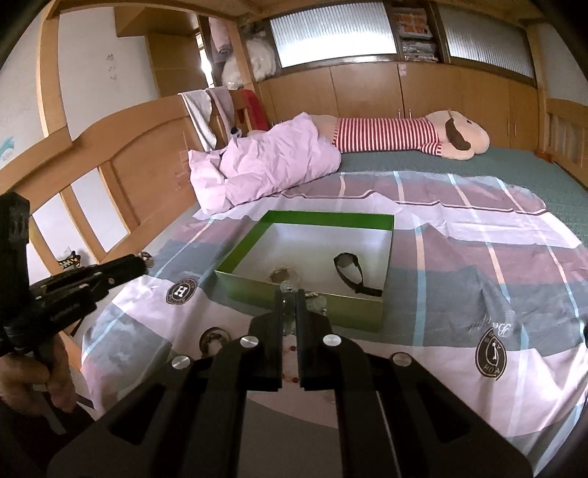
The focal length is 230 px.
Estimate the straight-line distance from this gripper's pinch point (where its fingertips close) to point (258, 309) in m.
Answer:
0.266

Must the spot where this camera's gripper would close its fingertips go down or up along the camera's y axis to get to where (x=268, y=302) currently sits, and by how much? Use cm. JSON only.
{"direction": "down", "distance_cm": 6.6}

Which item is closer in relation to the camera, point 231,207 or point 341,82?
point 231,207

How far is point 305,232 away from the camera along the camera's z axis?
498mm

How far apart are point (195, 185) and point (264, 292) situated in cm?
56.5

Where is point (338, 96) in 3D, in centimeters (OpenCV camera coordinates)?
(27.1, -80.5, 107.7)

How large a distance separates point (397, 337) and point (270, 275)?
236 millimetres

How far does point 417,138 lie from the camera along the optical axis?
85.7 centimetres

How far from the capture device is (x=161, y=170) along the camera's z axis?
65.5cm

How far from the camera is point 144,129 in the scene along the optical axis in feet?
1.820

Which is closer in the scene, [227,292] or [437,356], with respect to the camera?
[437,356]

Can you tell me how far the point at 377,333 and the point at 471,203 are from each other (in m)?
0.479

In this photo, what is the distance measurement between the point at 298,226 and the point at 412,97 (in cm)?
108.5

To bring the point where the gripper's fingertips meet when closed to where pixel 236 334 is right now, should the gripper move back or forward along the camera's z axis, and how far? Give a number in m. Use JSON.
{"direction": "forward", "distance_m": 0.208}

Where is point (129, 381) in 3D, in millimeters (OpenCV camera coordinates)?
(-287, 253, 266)

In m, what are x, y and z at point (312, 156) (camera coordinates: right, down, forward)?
(0.078, -0.290, 0.756)

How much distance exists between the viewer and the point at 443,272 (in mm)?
333

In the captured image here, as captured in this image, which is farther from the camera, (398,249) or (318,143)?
(318,143)

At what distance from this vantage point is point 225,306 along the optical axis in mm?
392

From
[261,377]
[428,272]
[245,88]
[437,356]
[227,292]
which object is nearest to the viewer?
[261,377]

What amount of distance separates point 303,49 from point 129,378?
1612 mm

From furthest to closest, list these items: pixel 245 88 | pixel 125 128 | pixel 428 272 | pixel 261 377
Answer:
pixel 245 88
pixel 125 128
pixel 428 272
pixel 261 377

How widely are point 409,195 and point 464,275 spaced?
33.1 centimetres

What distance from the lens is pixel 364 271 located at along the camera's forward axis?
388mm

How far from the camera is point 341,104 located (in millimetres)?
1102

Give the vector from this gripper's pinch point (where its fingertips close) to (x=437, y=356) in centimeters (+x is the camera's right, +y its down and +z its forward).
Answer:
(19.6, 12.0, 9.6)

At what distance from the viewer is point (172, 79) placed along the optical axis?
1717 millimetres
